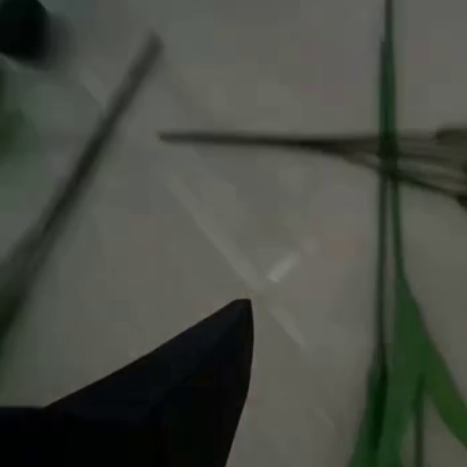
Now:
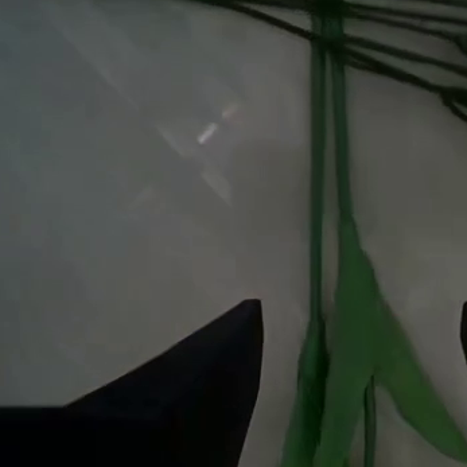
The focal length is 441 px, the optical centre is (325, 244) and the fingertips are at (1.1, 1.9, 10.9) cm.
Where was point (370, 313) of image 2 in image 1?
[416, 339]
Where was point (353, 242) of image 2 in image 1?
[406, 292]
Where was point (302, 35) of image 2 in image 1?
[373, 169]
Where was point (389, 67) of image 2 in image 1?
[423, 188]
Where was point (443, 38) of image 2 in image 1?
[455, 171]
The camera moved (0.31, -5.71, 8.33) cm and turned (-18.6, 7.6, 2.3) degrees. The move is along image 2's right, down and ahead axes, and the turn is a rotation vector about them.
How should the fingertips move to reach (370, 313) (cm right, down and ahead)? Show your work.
In image 1: (416, 339)
Lens distortion: small
Corrected for the turn = (416, 339) rotated by (18.6, -7.6, -2.3) degrees = (356, 191)
Shift in y = 191 - 313 = -122 px
Pixels from centre = 191 - 244 = -53 px
Depth = (focal length * move down - pixels from centre * move ahead) / shift = (441 * (-5.71) - (-53) * 8.33) / (-122) = (-2518.11 - (-441.49)) / (-122) = -2076.62 / (-122) = 17.0 cm
Right of the camera = (x - centre x) * depth / focal length = (370 - 325) * 17.0 / 441 = 1.7 cm
Down from the camera = (y - centre y) * depth / focal length = (313 - 244) * 17.0 / 441 = 2.7 cm
From the fingertips = (right, down, depth) - fingertips = (1.7, 2.7, 17.0) - (1.1, 1.9, 10.9) = (0.6, 0.8, 6.1) cm
Would closing now pinch that exact spot? no
